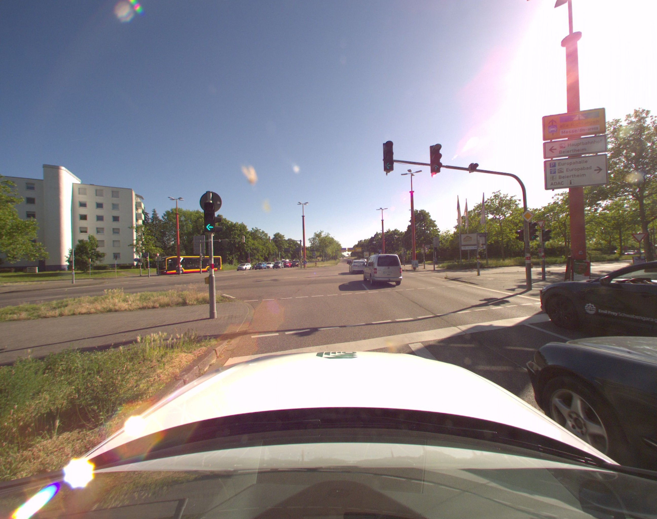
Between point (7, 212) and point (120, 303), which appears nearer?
point (120, 303)

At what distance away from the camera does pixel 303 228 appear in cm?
4829

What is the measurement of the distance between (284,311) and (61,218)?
66.4 meters

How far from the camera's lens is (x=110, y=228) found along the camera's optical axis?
2167 inches

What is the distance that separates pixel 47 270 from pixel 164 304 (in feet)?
202

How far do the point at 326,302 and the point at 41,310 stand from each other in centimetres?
976

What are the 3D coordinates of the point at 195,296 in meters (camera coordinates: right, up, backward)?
(-5.38, -1.48, -9.59)

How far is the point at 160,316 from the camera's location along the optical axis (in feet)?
23.8

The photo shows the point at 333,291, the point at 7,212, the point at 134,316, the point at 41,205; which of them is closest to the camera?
the point at 134,316

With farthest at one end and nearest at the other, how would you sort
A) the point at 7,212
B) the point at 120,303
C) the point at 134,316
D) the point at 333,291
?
the point at 7,212 → the point at 333,291 → the point at 120,303 → the point at 134,316

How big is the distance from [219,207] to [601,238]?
10564cm

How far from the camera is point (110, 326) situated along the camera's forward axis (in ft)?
20.6

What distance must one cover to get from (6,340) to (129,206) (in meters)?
66.6

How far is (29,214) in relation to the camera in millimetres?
48907

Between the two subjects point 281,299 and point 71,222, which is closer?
point 281,299

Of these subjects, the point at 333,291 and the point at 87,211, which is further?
the point at 87,211

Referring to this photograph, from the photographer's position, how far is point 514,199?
3471cm

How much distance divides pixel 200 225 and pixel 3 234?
42.8 metres

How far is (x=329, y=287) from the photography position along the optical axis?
13.9 m

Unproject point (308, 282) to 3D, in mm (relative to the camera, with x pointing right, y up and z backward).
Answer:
(-1684, -1670, -16692)

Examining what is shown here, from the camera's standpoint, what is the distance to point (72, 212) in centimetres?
5180

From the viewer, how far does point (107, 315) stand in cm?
774

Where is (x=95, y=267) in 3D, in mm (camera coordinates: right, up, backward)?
(-48086, -1976, -49762)
